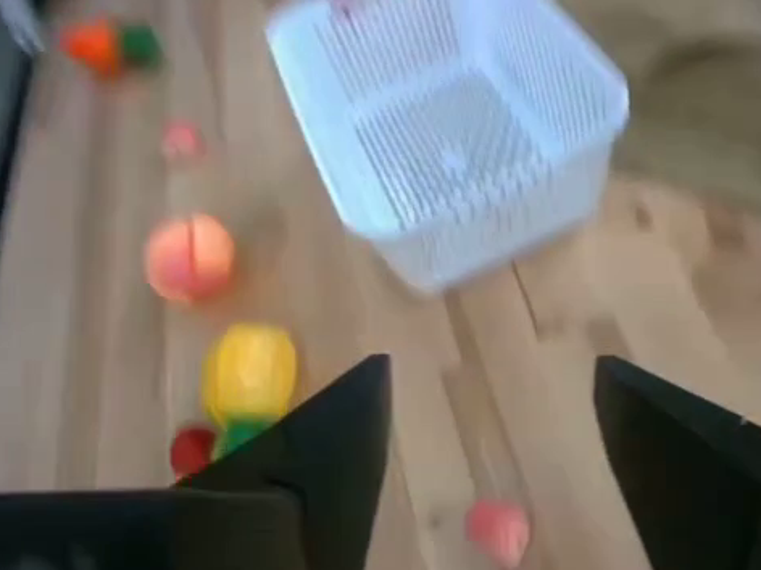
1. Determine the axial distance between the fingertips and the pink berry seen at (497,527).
Roughly 0.094 m ahead of the tips.
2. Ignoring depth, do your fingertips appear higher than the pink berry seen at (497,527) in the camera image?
Yes.
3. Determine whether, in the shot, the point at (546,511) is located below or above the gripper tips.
The point at (546,511) appears below the gripper tips in the shot.
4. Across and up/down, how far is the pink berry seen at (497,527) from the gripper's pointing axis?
It's 0.007 m to the right and 0.135 m down.
